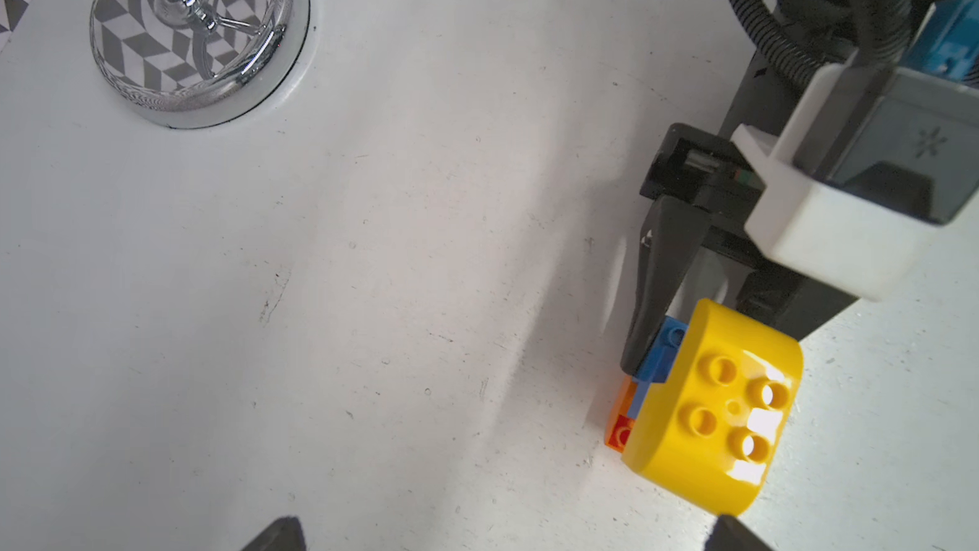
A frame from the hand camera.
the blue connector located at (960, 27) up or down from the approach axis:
up
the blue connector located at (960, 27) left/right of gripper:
right
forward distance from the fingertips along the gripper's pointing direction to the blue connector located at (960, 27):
49 mm
